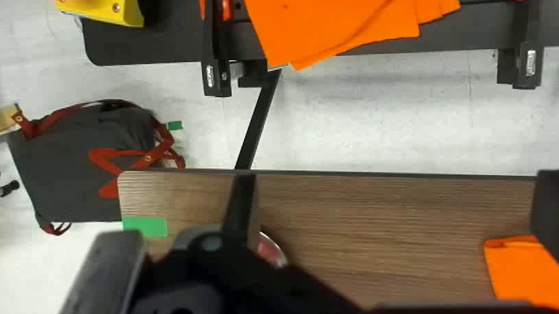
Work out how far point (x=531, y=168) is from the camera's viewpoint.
1133 millimeters
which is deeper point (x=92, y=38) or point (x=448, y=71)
point (x=448, y=71)
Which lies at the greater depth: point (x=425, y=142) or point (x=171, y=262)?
point (x=425, y=142)
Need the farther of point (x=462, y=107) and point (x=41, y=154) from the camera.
point (x=41, y=154)
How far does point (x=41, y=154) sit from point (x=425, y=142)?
968 millimeters
